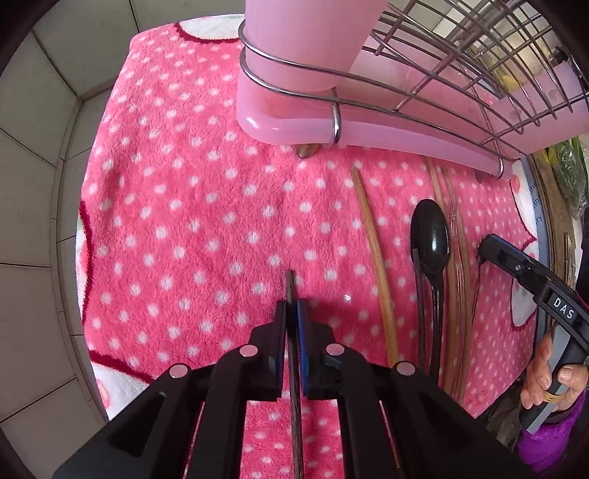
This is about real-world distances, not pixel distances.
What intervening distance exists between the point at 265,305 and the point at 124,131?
14.9 cm

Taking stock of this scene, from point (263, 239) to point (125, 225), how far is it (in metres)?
0.084

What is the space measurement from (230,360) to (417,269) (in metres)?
0.121

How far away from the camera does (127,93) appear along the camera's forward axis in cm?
10.4

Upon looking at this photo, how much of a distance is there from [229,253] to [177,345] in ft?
0.199

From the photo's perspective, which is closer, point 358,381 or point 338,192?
point 358,381

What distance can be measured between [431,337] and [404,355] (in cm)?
2.8

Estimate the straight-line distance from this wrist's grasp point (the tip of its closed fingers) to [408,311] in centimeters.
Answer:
8.0

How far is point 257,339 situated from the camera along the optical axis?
8.8 cm

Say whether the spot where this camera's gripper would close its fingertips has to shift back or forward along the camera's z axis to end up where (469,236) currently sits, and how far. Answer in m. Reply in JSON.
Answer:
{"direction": "forward", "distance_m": 0.025}

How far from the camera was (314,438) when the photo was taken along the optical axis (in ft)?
0.376

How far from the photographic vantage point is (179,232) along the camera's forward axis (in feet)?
0.373

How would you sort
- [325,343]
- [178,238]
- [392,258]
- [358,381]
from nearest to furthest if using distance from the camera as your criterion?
[358,381], [325,343], [178,238], [392,258]

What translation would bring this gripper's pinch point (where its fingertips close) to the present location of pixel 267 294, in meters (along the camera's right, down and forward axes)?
(-0.013, -0.011, -0.010)

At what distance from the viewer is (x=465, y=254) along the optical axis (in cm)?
14.8

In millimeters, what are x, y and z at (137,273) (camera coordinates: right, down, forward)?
(-88, 14, 106)

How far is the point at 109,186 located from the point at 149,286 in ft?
0.229

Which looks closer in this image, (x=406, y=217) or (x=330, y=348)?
(x=330, y=348)

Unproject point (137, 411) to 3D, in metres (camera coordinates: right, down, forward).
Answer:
(-0.047, 0.050, 0.043)

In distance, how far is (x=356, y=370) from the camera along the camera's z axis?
6.8 cm

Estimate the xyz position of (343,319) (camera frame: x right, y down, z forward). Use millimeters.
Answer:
(31, 41, 127)

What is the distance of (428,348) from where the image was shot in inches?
5.33

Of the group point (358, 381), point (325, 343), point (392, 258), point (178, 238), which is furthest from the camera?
point (392, 258)

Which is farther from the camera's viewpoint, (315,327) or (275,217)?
(275,217)

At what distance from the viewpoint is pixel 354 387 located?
0.197 feet

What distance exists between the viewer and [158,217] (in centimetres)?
11.2

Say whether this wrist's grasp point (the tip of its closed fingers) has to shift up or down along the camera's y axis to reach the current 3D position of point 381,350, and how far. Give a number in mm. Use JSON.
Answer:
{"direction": "down", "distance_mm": 31}
